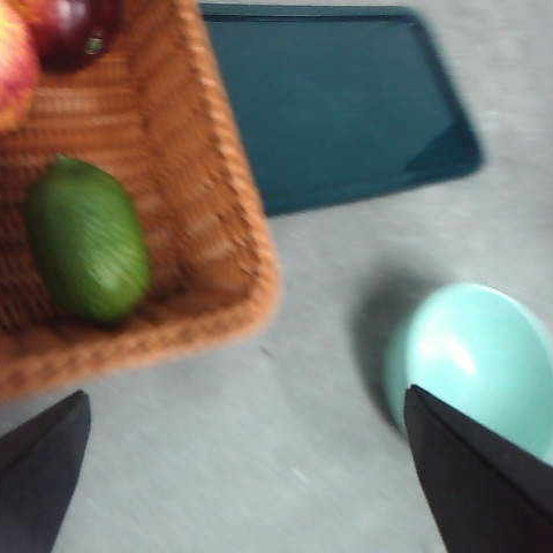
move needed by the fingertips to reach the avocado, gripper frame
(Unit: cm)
Left 7.6 cm, up 0.2 cm, forward 12.9 cm
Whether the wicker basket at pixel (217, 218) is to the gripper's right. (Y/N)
N
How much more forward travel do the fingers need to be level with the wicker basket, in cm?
18.0 cm
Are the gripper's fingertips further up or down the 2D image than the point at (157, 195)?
Down
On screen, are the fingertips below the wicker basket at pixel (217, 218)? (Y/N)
Y
